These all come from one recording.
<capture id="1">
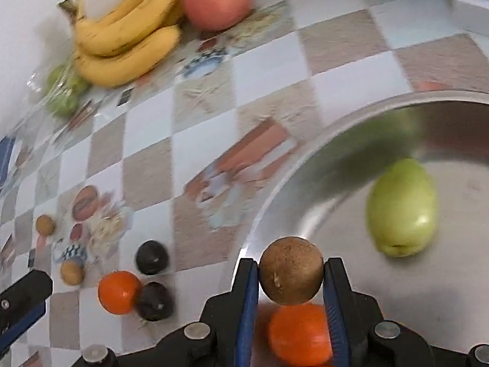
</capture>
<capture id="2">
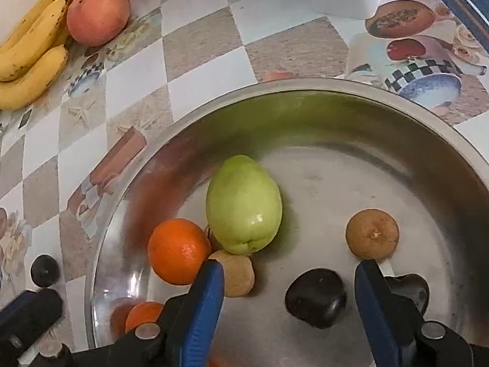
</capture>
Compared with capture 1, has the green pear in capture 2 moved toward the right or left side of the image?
Left.
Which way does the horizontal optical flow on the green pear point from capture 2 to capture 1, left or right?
Right.
